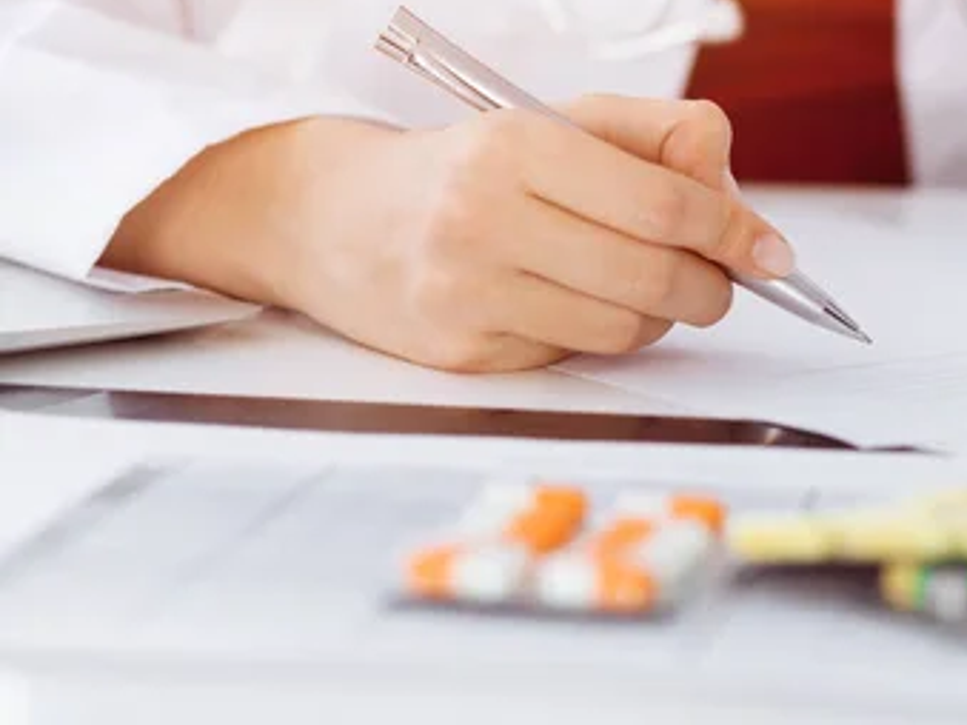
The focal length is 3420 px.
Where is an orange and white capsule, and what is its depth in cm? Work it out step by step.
Position in the image: (594, 583)
Edges: (534, 578), (666, 597)
Size in pixels = sqrt((666 - 534)^2 + (597 - 578)^2) = 133 px
Real size ≈ 2.3 cm
Distance = focal length * real size / size in pixels = 3420 * 2.3 / 133 = 59.1 cm
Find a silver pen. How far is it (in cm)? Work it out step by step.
Position in the image: (512, 95)
Edges: (386, 27), (871, 341)
Size in pixels = sqrt((871 - 386)^2 + (341 - 27)^2) = 578 px
Real size ≈ 13.2 cm
Distance = focal length * real size / size in pixels = 3420 * 13.2 / 578 = 78.1 cm
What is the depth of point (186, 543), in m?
0.626
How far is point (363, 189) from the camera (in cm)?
80.2
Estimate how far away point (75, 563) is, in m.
0.615
